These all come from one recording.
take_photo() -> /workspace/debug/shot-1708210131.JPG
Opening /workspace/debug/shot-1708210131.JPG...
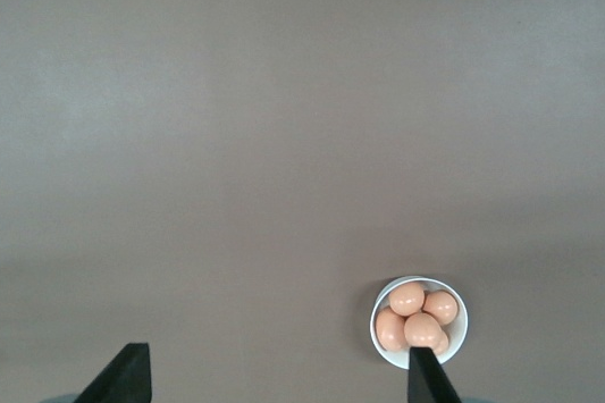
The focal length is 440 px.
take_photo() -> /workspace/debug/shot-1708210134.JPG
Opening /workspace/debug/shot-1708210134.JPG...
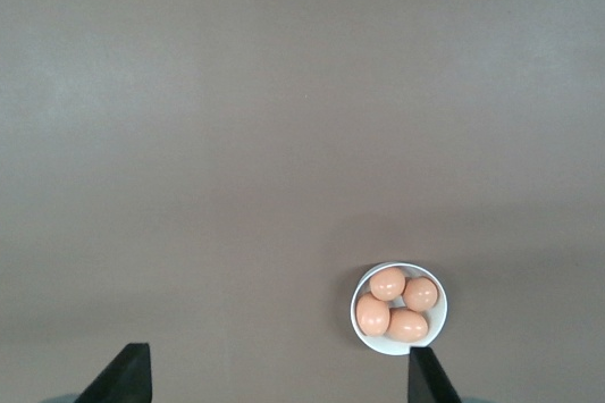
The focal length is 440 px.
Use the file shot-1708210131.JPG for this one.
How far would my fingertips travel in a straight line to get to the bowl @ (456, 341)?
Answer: The bowl @ (456, 341) is 433 millimetres away.
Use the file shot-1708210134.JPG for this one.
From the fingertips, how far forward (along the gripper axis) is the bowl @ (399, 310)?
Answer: 365 millimetres in the pointing direction.
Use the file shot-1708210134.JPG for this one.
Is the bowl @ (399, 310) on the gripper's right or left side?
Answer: Right, I think.
